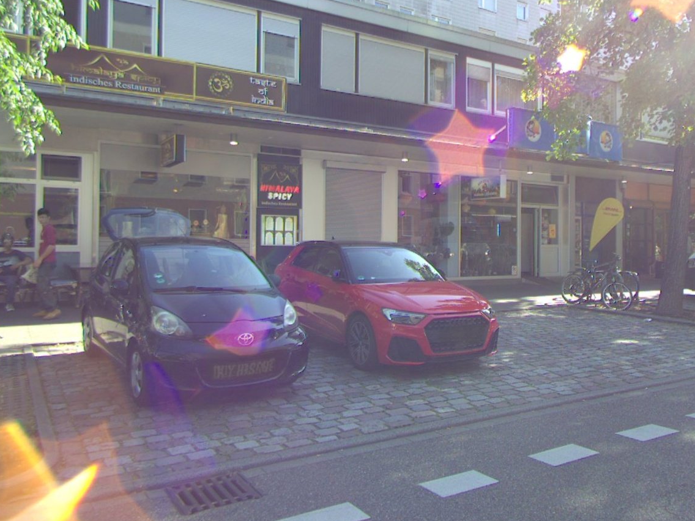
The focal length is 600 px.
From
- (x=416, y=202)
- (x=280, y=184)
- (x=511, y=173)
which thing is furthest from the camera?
(x=416, y=202)

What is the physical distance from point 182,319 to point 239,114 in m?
7.16

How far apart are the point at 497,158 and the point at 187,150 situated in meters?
8.12

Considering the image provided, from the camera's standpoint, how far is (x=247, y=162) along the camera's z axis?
14.1 metres

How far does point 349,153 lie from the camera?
15456mm

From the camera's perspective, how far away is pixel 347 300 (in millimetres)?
7231

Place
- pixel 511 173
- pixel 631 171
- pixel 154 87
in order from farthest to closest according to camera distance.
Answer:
1. pixel 631 171
2. pixel 511 173
3. pixel 154 87

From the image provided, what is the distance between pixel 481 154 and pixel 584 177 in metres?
6.90

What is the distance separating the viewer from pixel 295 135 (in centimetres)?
1351

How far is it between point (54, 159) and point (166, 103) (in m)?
3.35

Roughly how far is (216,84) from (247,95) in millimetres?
655

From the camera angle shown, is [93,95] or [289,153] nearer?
[93,95]

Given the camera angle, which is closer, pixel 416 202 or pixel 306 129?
pixel 306 129

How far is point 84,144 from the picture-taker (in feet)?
40.7

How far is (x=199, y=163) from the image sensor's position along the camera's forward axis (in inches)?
536

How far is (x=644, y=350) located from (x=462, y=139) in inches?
402

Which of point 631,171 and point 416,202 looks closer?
point 631,171

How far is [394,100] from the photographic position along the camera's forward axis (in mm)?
16146

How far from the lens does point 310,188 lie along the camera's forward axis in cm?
1492

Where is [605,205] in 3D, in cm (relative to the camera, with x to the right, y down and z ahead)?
(811, -167, 1850)

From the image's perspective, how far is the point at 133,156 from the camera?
1292 centimetres

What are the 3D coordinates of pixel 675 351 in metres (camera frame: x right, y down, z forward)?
(4.44, 1.18, 7.99)

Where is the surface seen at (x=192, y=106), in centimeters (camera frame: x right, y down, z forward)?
(-342, -329, 1341)
